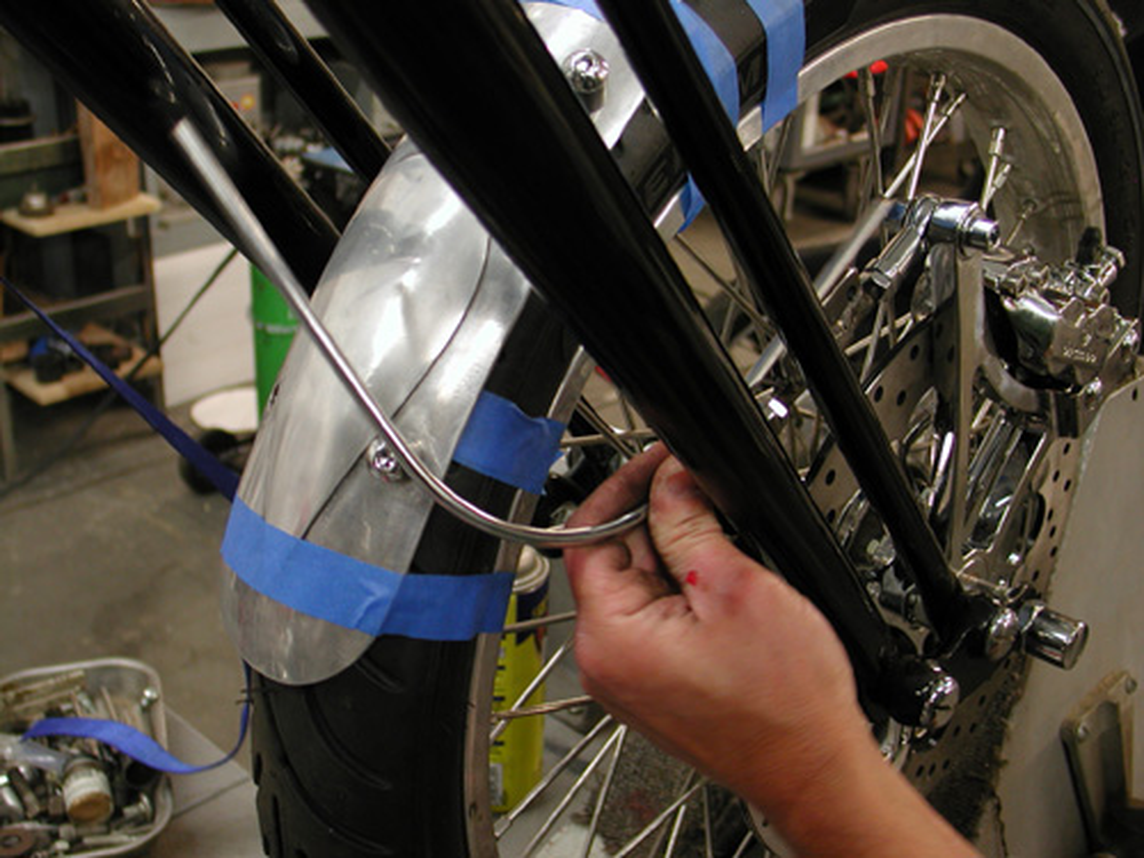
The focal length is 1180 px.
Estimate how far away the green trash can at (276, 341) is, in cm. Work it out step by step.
Opposite edges: (253, 267), (261, 416)
Actual size ≈ 27.0 cm
Size in the image = √((261 − 253)² + (416 − 267)²) = 149 px
Depth = focal length × actual size / size in the image = 1180 × 27.0 / 149 = 213.8 cm
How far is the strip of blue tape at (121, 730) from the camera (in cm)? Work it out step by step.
Opposite edges: (24, 736), (250, 681)
Actual size ≈ 25.8 cm
Size in the image = √((250 − 24)² + (736 − 681)²) = 233 px
Depth = focal length × actual size / size in the image = 1180 × 25.8 / 233 = 130.7 cm
